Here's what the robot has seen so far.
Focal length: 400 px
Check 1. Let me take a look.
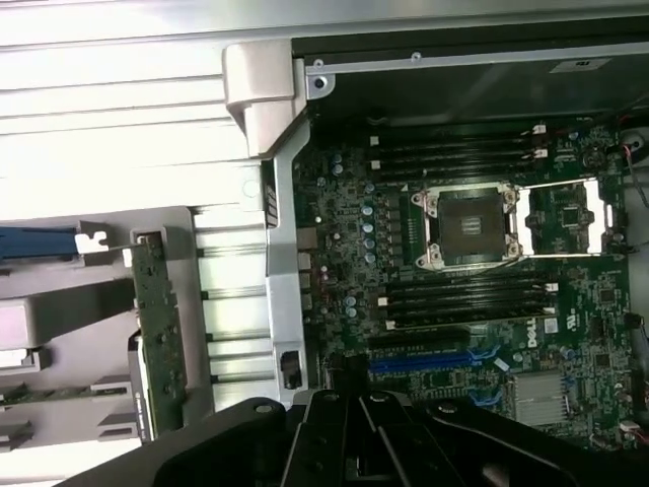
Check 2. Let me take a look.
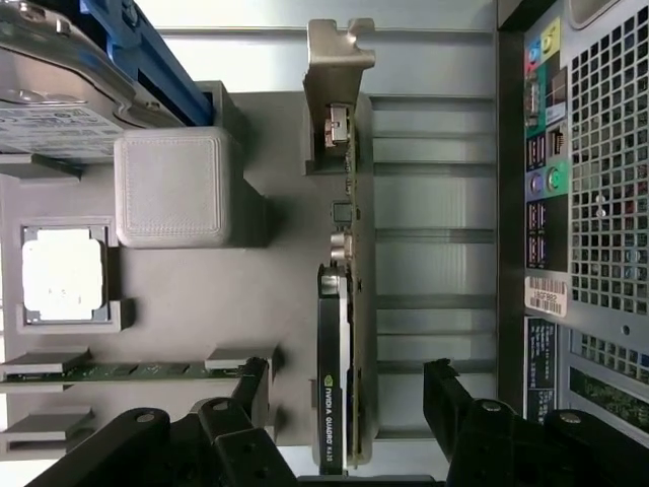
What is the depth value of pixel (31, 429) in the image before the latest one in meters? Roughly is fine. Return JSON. {"value_m": 0.37}
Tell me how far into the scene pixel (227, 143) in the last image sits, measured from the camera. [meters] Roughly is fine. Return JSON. {"value_m": 0.10}
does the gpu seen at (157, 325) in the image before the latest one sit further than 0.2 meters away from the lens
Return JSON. {"value": true}
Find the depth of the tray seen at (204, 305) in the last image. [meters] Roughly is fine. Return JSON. {"value_m": 0.24}
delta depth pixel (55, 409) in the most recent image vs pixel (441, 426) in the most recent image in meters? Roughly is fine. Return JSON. {"value_m": 0.12}
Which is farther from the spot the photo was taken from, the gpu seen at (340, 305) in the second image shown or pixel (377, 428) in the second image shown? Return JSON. {"value": "pixel (377, 428) in the second image shown"}
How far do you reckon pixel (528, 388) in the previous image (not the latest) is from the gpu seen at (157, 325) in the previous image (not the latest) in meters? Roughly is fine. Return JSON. {"value_m": 0.32}
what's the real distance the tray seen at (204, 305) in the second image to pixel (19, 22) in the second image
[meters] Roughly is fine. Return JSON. {"value_m": 0.17}
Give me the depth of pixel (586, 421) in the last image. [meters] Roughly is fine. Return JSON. {"value_m": 0.09}
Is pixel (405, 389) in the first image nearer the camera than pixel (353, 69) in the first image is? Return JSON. {"value": false}
